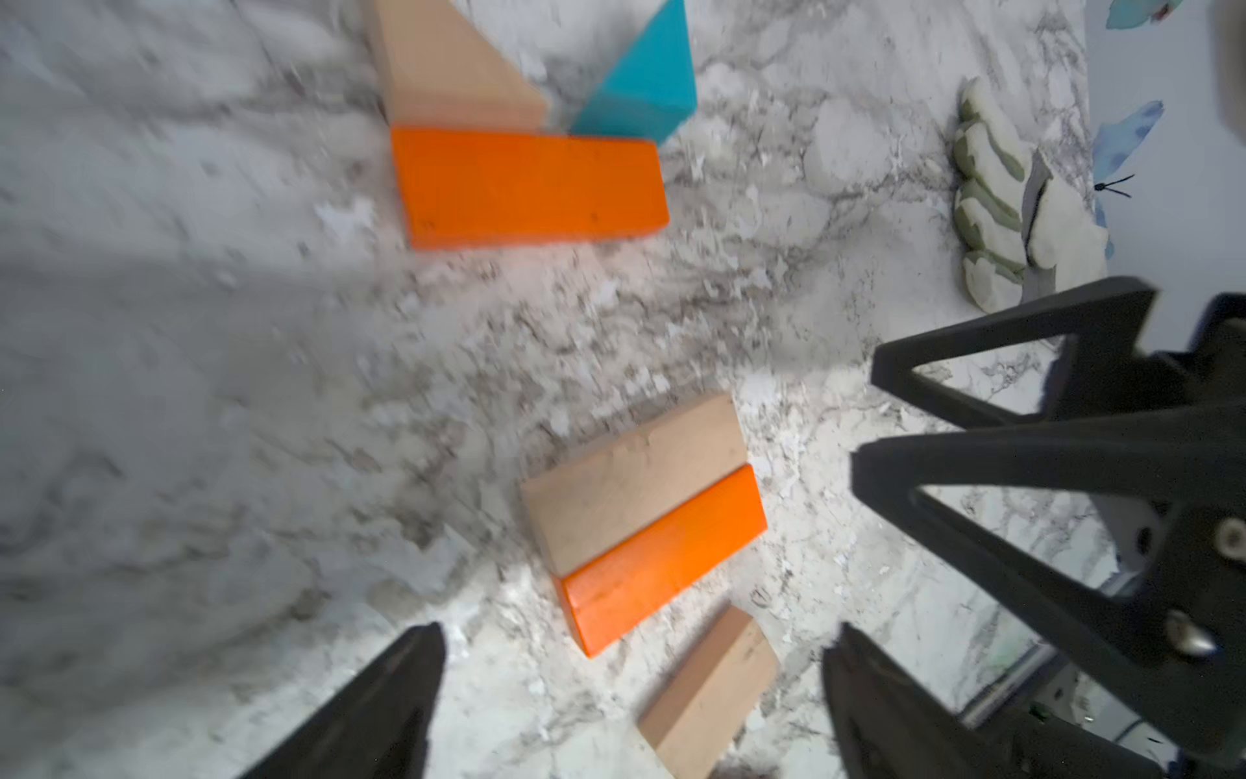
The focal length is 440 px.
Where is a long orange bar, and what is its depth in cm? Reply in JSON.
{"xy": [490, 187], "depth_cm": 13.0}
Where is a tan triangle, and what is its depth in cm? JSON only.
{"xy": [448, 79], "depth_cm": 11.9}
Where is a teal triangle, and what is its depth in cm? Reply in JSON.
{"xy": [642, 101], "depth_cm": 14.4}
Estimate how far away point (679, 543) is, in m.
0.161
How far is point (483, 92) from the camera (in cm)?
12.5
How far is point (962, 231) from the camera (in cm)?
29.0
